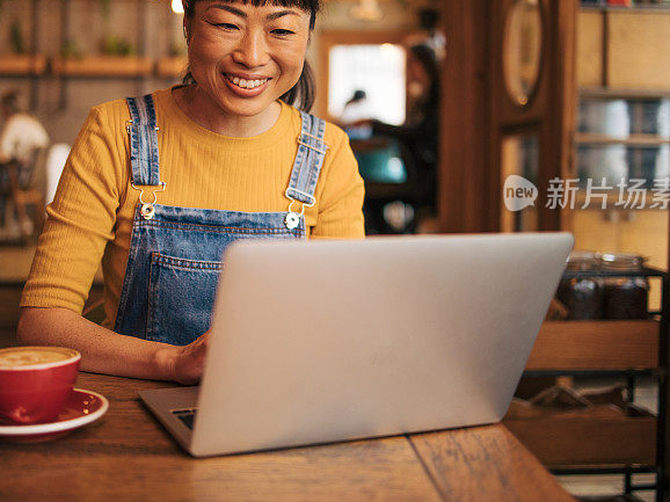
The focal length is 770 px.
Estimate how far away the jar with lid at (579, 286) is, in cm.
199.5
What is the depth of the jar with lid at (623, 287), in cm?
199.1
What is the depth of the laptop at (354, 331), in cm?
63.2
